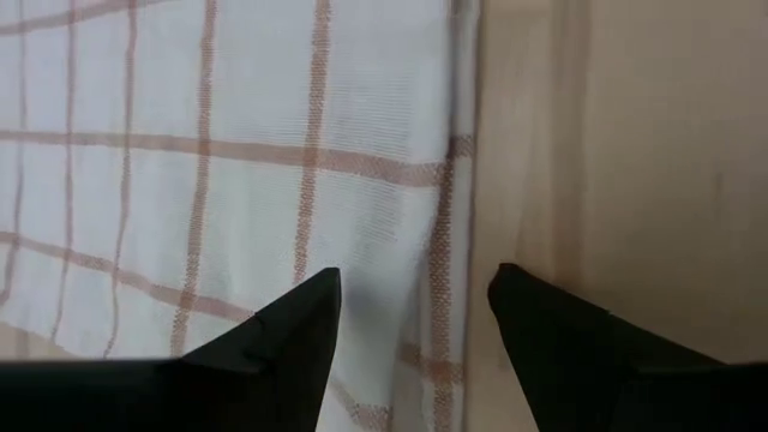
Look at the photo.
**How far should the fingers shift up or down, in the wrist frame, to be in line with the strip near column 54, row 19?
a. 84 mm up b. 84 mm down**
a

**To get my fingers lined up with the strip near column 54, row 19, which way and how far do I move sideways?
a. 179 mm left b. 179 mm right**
a

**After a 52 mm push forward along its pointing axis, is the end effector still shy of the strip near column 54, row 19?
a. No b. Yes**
b

